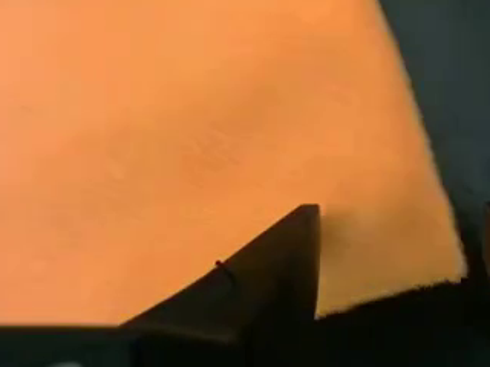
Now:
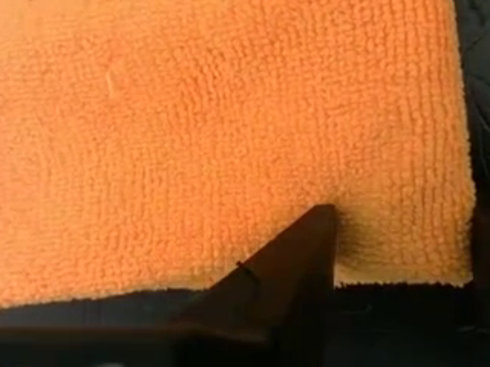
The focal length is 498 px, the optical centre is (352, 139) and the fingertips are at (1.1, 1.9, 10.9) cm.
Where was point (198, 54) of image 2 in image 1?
[204, 132]
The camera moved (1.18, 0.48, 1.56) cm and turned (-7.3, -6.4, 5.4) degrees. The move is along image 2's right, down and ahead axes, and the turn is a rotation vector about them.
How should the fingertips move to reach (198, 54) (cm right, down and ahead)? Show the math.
In image 1: (204, 132)
Lens distortion: small
Without the rotation = (204, 132) rotated by (7.3, 6.4, -5.4) degrees = (259, 80)
Disparity in x = 259 - 198 = 61 px
Pixels from centre = 259 - 352 = -93 px
Depth = (focal length · move right - pixels from centre · move ahead) / disparity = (498 · 1.18 - (-93) · 1.56) / 61 = (587.64 - (-145.08)) / 61 = 732.72 / 61 = 12.0 cm
Right of the camera = (x - centre x) · depth / focal length = (198 - 352) · 12.0 / 498 = -3.7 cm
Down from the camera = (y - centre y) · depth / focal length = (54 - 139) · 12.0 / 498 = -2.0 cm
Offset = (right, down, depth) - fingertips = (-3.7, -2.0, 12.0) - (1.1, 1.9, 10.9) = (-4.8, -3.9, 1.1) cm
Would closing now pinch that exact spot? no
